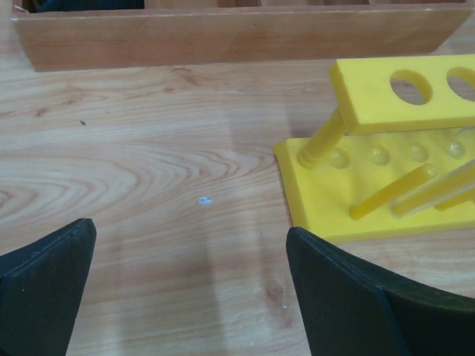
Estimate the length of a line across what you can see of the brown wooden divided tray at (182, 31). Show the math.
Actual size ≈ 34.2 cm
Edge pixels: (18, 35), (449, 35)
Apparent size = 449 − 18 = 431 px
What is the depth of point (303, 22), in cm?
24.8
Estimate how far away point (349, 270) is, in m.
0.09
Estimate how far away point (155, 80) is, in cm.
26.4
